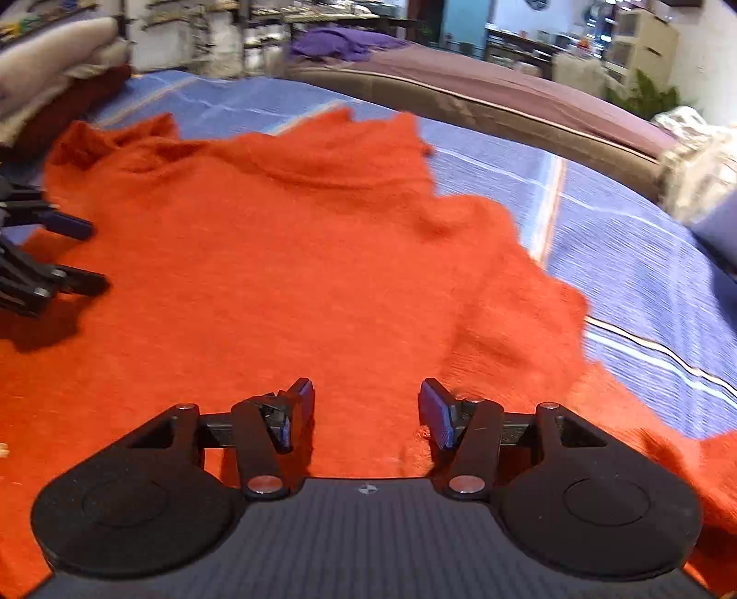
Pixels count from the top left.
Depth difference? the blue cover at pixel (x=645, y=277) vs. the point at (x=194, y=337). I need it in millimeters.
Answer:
Something like 77 millimetres.
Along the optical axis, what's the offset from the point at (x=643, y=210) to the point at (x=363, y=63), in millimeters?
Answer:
Around 499 millimetres deeper.
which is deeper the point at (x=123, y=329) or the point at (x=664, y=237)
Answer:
The point at (x=664, y=237) is the more distant one.
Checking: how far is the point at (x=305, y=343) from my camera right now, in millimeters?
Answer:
It's roughly 196 millimetres from the lens.
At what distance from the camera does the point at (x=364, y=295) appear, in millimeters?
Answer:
The point at (x=364, y=295) sits about 220 millimetres away.
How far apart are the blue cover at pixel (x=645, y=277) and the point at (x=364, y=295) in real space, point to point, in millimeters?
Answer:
~288 millimetres
